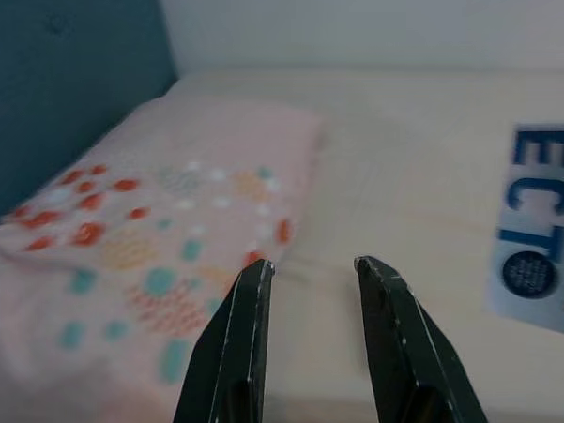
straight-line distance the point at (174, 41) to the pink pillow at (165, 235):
0.774 metres
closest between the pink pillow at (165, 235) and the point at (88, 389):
The point at (88, 389)
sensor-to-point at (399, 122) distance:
0.830 metres
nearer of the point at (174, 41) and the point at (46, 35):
The point at (46, 35)
